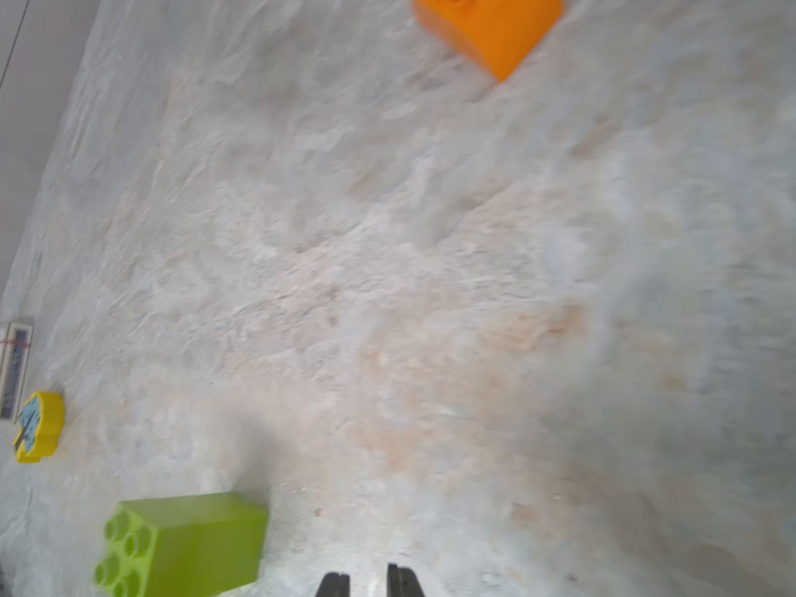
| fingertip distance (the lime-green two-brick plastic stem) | 10 centimetres. |
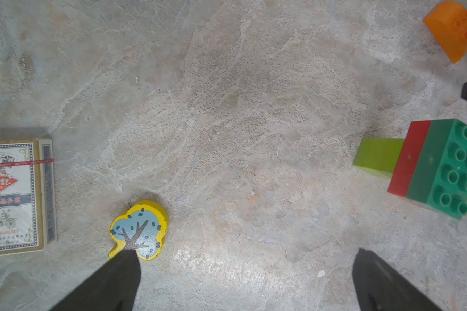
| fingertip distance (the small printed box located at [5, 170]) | 22 centimetres. |
